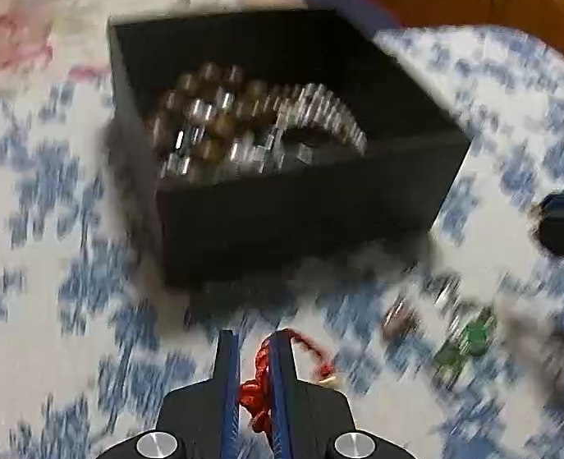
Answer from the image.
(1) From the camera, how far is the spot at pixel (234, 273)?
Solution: Approximately 19.7 centimetres
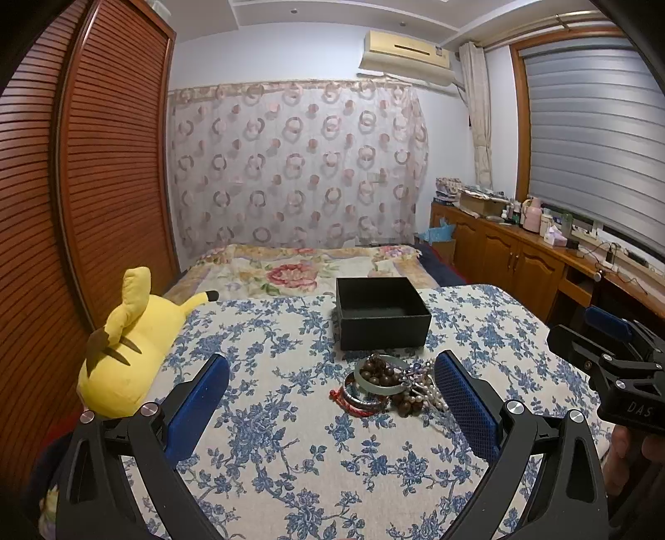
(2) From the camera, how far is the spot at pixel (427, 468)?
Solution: Approximately 18.7 centimetres
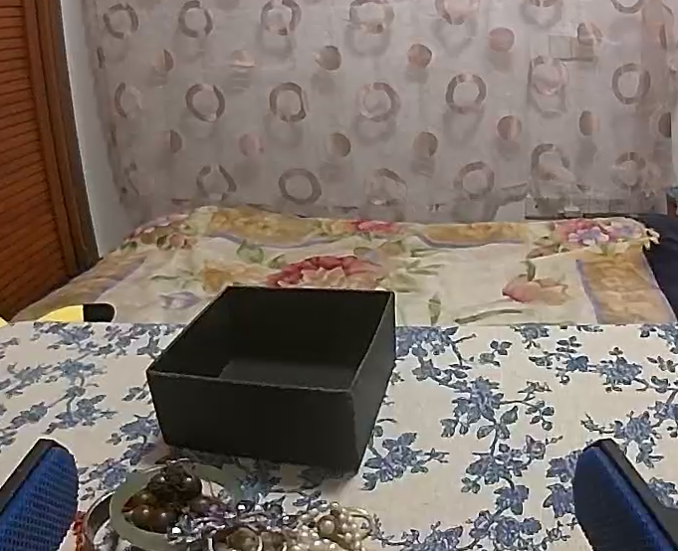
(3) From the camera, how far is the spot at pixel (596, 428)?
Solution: Approximately 35.0 centimetres
